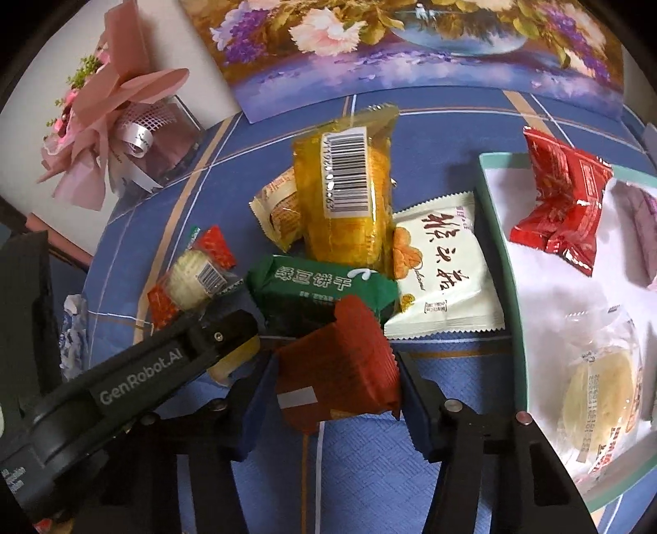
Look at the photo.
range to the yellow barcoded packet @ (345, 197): 122 mm.
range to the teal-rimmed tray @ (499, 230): 112 mm.
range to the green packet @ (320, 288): 121 mm.
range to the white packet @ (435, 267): 128 mm.
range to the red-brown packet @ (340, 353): 100 mm.
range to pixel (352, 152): 114 mm.
